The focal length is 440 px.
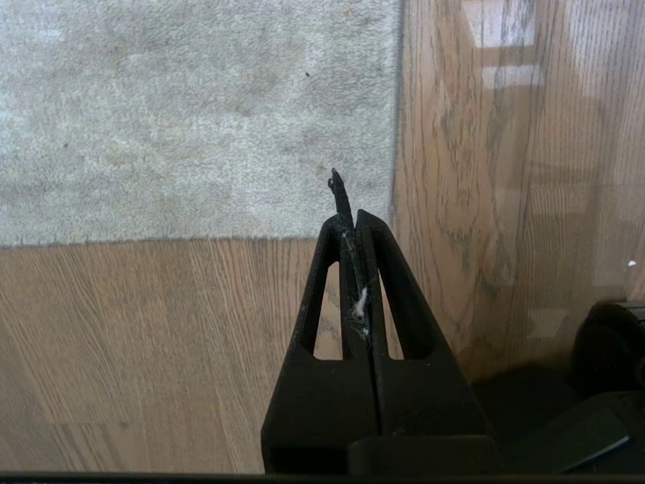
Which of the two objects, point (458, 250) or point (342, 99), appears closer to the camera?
point (342, 99)

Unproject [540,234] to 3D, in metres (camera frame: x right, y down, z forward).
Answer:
(0.246, -0.009, 0.494)

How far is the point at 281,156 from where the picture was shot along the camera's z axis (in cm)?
44.3

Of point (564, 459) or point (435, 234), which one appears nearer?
point (564, 459)

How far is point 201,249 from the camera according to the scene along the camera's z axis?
0.500 meters

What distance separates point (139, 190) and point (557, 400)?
0.517m

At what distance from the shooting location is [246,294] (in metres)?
0.525

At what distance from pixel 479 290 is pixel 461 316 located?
1.60 inches

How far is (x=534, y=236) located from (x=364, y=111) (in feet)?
0.795

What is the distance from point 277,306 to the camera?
0.532m

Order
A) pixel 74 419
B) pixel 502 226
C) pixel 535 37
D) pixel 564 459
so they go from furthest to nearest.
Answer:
pixel 74 419 → pixel 502 226 → pixel 535 37 → pixel 564 459

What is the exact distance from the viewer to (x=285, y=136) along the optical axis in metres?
0.436

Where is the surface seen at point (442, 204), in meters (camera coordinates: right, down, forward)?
(0.131, -0.041, 0.481)

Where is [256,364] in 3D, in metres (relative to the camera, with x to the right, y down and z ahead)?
(-0.086, 0.159, 0.566)

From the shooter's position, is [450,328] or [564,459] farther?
[450,328]

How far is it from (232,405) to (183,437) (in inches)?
3.83

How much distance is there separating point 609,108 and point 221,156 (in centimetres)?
39.4

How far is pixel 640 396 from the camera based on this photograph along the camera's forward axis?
365 millimetres

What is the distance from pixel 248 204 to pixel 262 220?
0.89 inches

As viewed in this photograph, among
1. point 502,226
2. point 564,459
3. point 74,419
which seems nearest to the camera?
point 564,459

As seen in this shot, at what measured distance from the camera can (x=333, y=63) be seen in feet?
1.345

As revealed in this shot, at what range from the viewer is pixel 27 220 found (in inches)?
18.95

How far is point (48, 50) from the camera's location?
0.409 m
